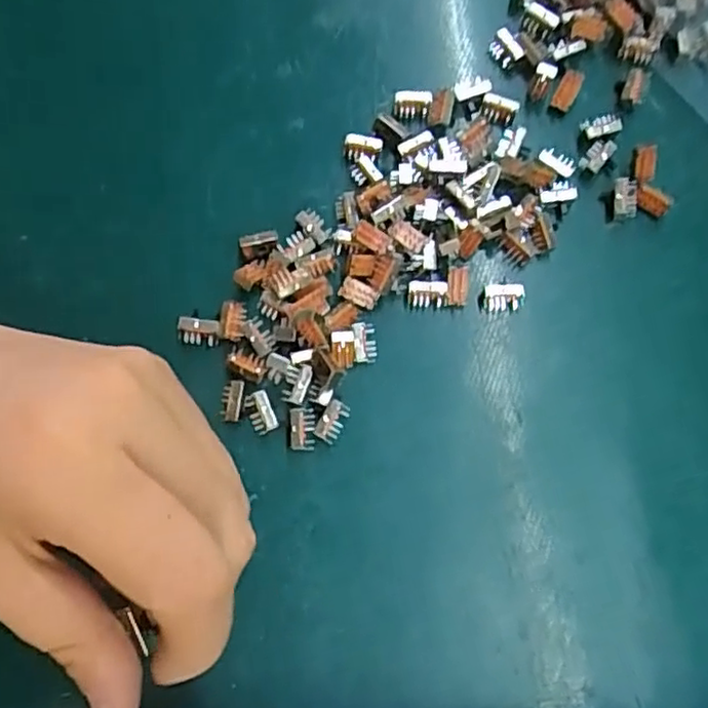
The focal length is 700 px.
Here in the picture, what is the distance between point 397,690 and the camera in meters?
0.214

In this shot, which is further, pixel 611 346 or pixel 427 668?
pixel 611 346

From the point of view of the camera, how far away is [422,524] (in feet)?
0.740

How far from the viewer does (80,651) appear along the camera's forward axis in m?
0.160

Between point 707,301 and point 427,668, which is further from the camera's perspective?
point 707,301

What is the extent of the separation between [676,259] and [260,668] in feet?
0.643

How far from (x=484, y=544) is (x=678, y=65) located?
188 millimetres

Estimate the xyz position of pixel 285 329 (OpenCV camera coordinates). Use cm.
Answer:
(-2.2, -0.8, 22.6)

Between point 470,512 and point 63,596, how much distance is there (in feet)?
0.407

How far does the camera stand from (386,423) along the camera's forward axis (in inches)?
9.22

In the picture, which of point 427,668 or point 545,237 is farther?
point 545,237

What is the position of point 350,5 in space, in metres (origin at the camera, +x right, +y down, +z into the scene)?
(-0.001, -0.131, 0.261)

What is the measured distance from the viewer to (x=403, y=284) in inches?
9.36

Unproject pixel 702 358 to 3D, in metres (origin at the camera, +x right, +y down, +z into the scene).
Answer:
(0.119, 0.002, 0.239)

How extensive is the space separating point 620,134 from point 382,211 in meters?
0.092

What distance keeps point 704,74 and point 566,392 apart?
132 mm

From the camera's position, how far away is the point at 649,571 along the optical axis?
0.223 metres

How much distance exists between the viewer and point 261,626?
0.216m

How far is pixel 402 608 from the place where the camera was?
0.718ft

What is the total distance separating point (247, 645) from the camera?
0.706 ft

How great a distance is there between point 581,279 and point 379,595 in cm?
12.7
